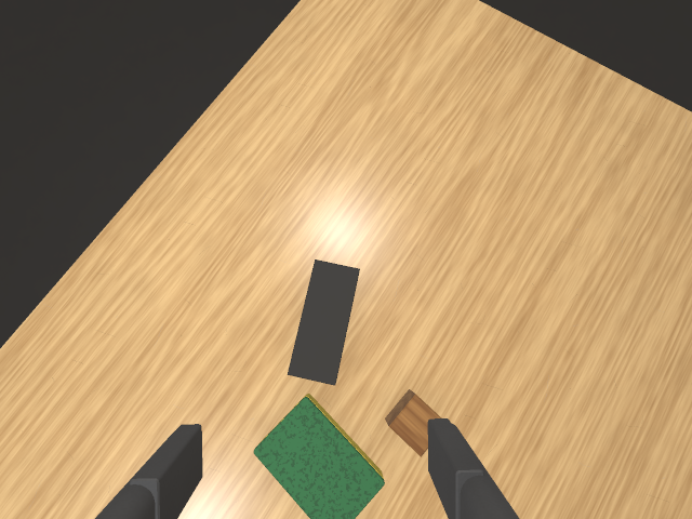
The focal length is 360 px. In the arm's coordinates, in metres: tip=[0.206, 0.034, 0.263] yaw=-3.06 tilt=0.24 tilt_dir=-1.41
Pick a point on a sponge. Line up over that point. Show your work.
Sponge: pixel (319, 463)
Going straight down, the gripper lands at: (334, 381)
Error right in the picture: about -0.015 m
Error up in the picture: about -0.074 m
Picture right, in the arm's axes = (cos(yaw), sin(yaw)) = (cos(-3.06), sin(-3.06)) = (-0.997, -0.082)
Picture up, in the arm's axes = (-sin(yaw), cos(yaw)) = (0.082, -0.997)
Move = error right * picture right + error up * picture up = -0.015 * (-0.997, -0.082) + (-0.074) * (0.082, -0.997) = (0.009, 0.075) m
New position = tip + move = (0.206, 0.034) + (0.009, 0.075) = (0.215, 0.109) m
Distance to move = sqrt(0.009^2 + 0.075^2) = 0.076 m
Lined up to begin with (within 0.02 m)? 0.076 >= 0.02, so no
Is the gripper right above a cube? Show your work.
Cube: pixel (412, 421)
Going straight down, the gripper lands at: (334, 381)
Error right in the picture: about 0.077 m
Error up in the picture: about -0.034 m
Picture right, in the arm's axes = (cos(yaw), sin(yaw)) = (cos(-3.06), sin(-3.06)) = (-0.997, -0.082)
Picture up, in the arm's axes = (-sin(yaw), cos(yaw)) = (0.082, -0.997)
Move = error right * picture right + error up * picture up = 0.077 * (-0.997, -0.082) + (-0.034) * (0.082, -0.997) = (-0.080, 0.028) m
New position = tip + move = (0.206, 0.034) + (-0.080, 0.028) = (0.126, 0.062) m
Distance to move = sqrt((-0.080)^2 + 0.028^2) = 0.085 m
Lined up (within 0.02 m)? 0.085 >= 0.02, so no
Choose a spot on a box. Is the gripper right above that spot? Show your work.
Box: pixel (323, 322)
Going straight down, the gripper lands at: (334, 381)
Error right in the picture: about -0.010 m
Error up in the picture: about 0.063 m
Picture right, in the arm's axes = (cos(yaw), sin(yaw)) = (cos(-3.06), sin(-3.06)) = (-0.997, -0.082)
Picture up, in the arm's axes = (-sin(yaw), cos(yaw)) = (0.082, -0.997)
Move = error right * picture right + error up * picture up = -0.010 * (-0.997, -0.082) + 0.063 * (0.082, -0.997) = (0.015, -0.062) m
New position = tip + move = (0.206, 0.034) + (0.015, -0.062) = (0.221, -0.028) m
Distance to move = sqrt(0.015^2 + (-0.062)^2) = 0.064 m
Lined up (within 0.02 m)? 0.064 >= 0.02, so no
